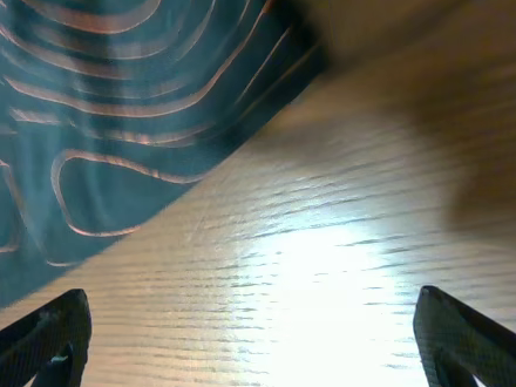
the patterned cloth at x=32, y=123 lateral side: Left.
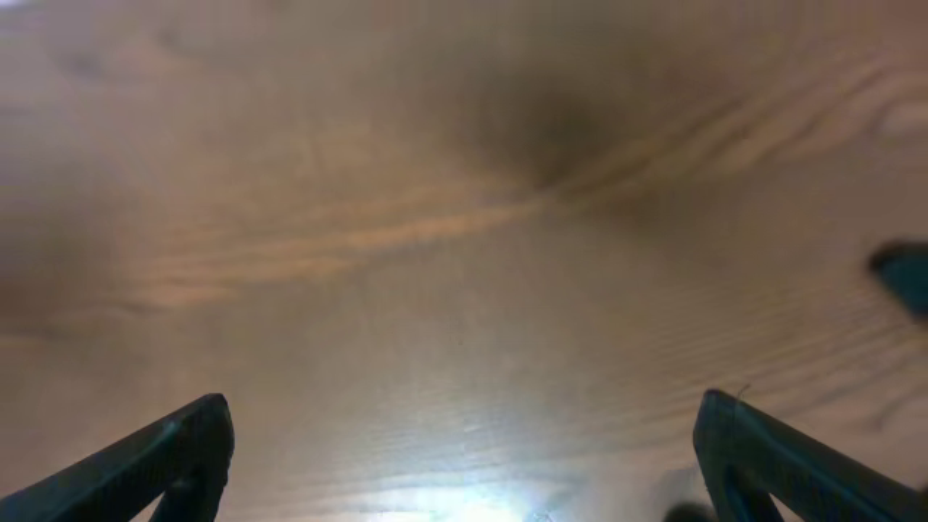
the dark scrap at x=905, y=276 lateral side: Right.
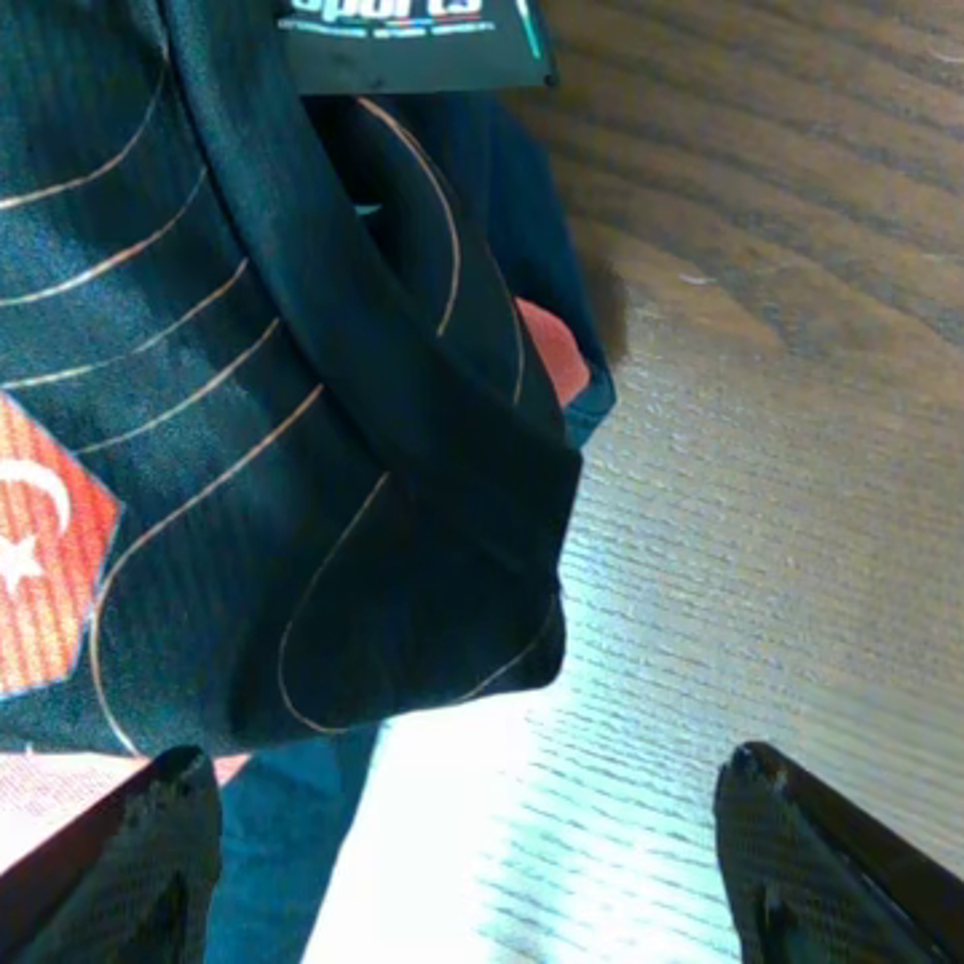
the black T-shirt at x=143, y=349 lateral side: Left.
